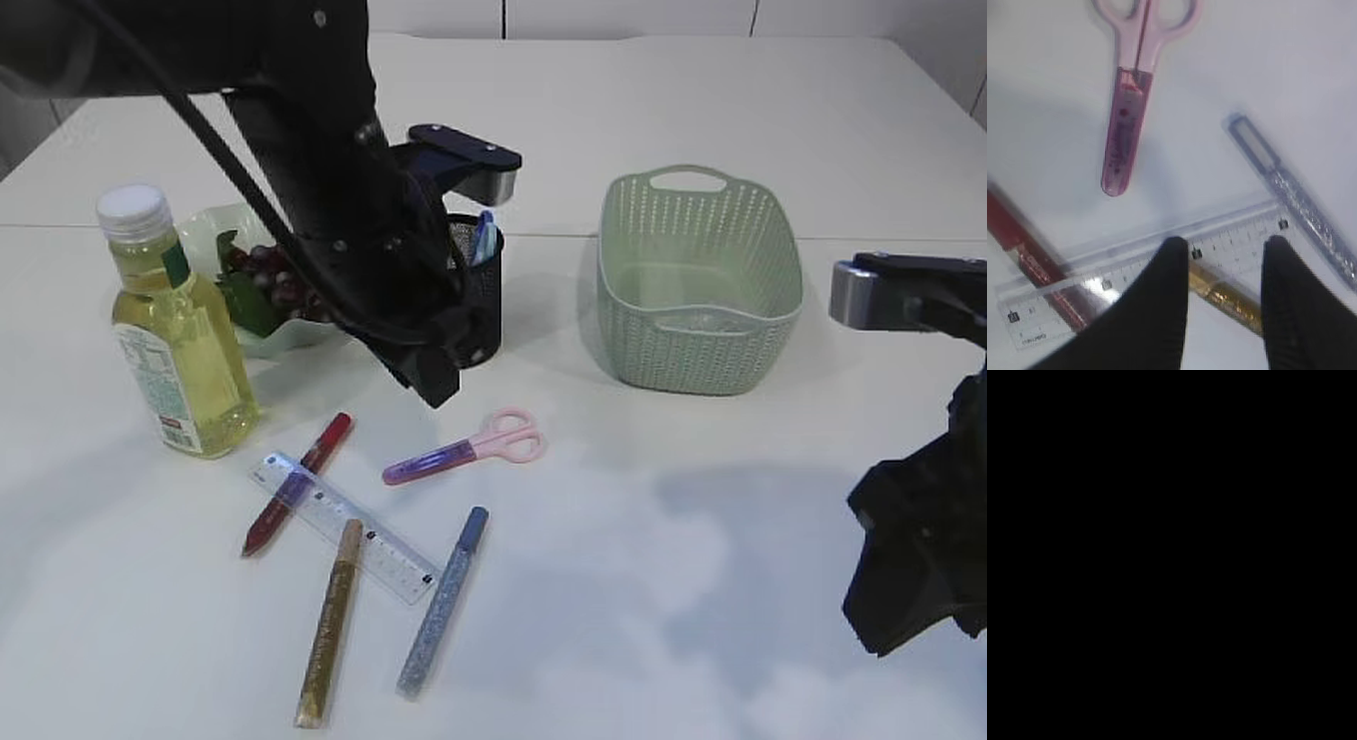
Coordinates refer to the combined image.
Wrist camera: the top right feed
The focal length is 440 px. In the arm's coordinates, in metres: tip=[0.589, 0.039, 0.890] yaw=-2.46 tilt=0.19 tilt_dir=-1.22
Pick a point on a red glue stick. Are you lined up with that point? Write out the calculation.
Red glue stick: pixel (1029, 257)
Where the gripper would land: (1209, 166)
Offset right in the picture ≈ -0.094 m
Offset up in the picture ≈ -0.045 m
Picture right, in the arm's axes = (cos(yaw), sin(yaw)) = (cos(-2.46), sin(-2.46)) = (-0.777, -0.630)
Picture up, in the arm's axes = (-sin(yaw), cos(yaw)) = (0.630, -0.777)
Move = offset right * picture right + offset up * picture up = -0.094 * (-0.777, -0.630) + (-0.045) * (0.630, -0.777) = (0.045, 0.094) m
New position = tip + move = (0.589, 0.039) + (0.045, 0.094) = (0.634, 0.133) m
Distance to move = sqrt(0.045^2 + 0.094^2) = 0.104 m
Lined up (within 0.02 m)? 0.104 >= 0.02, so no
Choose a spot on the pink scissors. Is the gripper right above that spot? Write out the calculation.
Pink scissors: pixel (1134, 67)
Where the gripper would land: (1209, 166)
Offset right in the picture ≈ -0.038 m
Offset up in the picture ≈ 0.053 m
Picture right, in the arm's axes = (cos(yaw), sin(yaw)) = (cos(-2.46), sin(-2.46)) = (-0.777, -0.630)
Picture up, in the arm's axes = (-sin(yaw), cos(yaw)) = (0.630, -0.777)
Move = offset right * picture right + offset up * picture up = -0.038 * (-0.777, -0.630) + 0.053 * (0.630, -0.777) = (0.063, -0.017) m
New position = tip + move = (0.589, 0.039) + (0.063, -0.017) = (0.652, 0.022) m
Distance to move = sqrt(0.063^2 + (-0.017)^2) = 0.065 m
Lined up (within 0.02 m)? 0.065 >= 0.02, so no
